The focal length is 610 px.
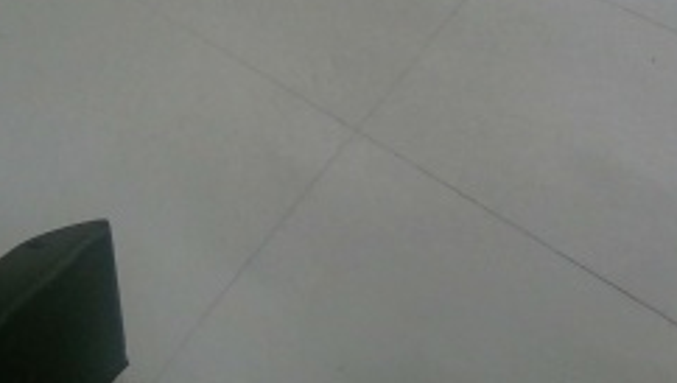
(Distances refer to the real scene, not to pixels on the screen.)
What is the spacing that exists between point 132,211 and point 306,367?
79 mm

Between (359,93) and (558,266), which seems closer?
(558,266)

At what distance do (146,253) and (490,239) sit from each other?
0.357 feet

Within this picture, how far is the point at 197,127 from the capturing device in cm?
21.4

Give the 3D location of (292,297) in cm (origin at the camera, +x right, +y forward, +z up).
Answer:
(-1.4, 18.4, -3.2)

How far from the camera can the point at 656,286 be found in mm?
170

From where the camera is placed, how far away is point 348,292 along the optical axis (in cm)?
18.2

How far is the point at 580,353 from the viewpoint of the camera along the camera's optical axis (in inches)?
6.53

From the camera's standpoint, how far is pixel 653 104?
7.69 inches

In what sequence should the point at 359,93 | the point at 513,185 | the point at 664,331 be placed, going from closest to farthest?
the point at 664,331 < the point at 513,185 < the point at 359,93

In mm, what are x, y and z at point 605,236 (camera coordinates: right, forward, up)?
(80, 179, -13)

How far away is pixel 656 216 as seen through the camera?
179mm

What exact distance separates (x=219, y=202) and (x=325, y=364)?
0.210 feet

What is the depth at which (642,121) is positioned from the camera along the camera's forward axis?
19.3 centimetres

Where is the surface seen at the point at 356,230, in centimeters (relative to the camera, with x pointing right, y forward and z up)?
(0.6, 19.0, -1.2)

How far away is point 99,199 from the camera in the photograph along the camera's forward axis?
0.207m

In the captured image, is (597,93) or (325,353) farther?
(597,93)

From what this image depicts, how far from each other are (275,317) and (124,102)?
10.0cm

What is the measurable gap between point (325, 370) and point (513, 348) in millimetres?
54

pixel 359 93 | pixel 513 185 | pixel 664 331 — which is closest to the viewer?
pixel 664 331

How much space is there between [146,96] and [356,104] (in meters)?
0.077

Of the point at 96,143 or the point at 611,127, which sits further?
the point at 96,143

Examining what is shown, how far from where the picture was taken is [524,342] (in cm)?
16.9
